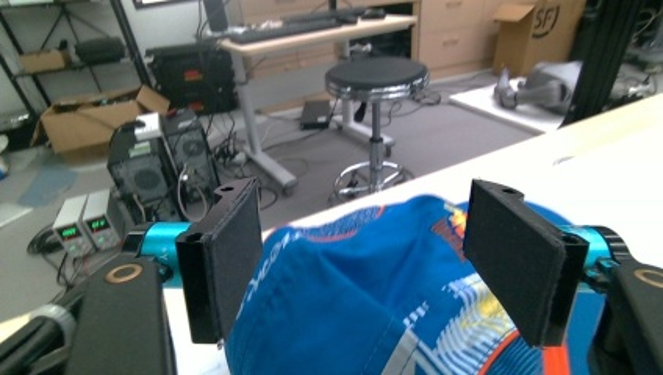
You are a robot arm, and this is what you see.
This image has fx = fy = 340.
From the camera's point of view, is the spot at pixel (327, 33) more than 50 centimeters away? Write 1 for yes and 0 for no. 1
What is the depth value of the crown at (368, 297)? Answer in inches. Around 4.6 inches.
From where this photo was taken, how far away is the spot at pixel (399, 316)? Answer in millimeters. Around 153 millimeters.
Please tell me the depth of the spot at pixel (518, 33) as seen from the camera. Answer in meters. Around 2.483 meters.
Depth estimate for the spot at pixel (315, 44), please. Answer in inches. Around 47.9 inches.
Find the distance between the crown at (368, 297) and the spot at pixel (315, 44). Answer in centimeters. Around 123.3 centimeters.
